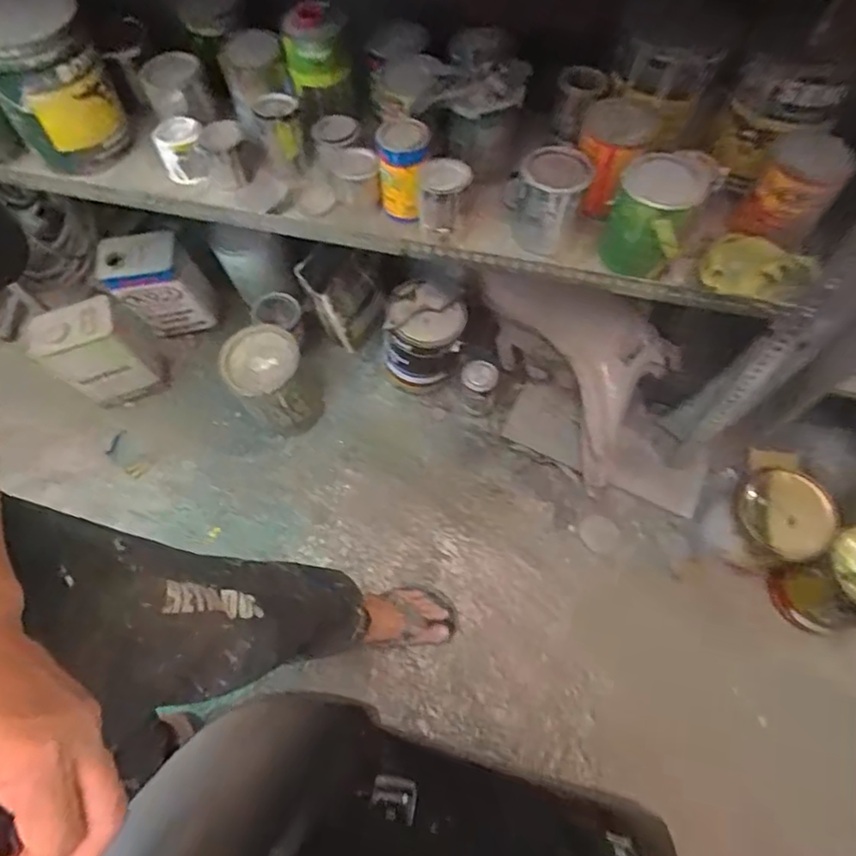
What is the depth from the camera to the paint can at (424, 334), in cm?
129.7
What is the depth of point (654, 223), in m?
0.758
